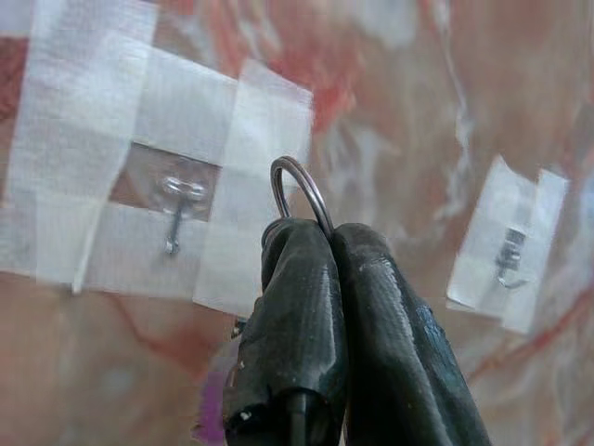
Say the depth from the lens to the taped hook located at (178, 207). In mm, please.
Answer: It's roughly 148 mm from the lens.
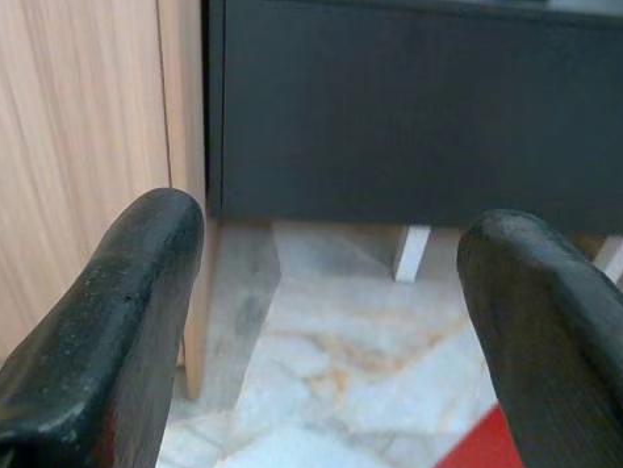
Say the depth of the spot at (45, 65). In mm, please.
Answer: It's roughly 438 mm from the lens.
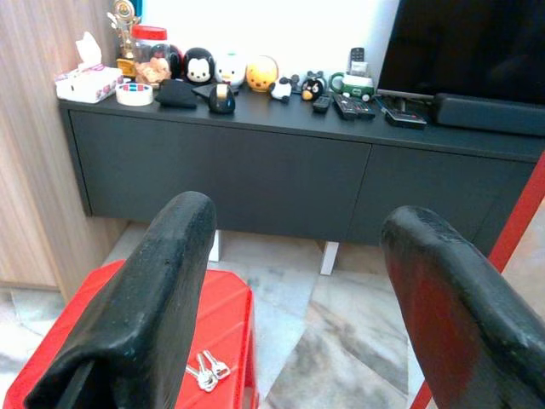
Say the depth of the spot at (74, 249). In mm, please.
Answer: It's roughly 961 mm from the lens.
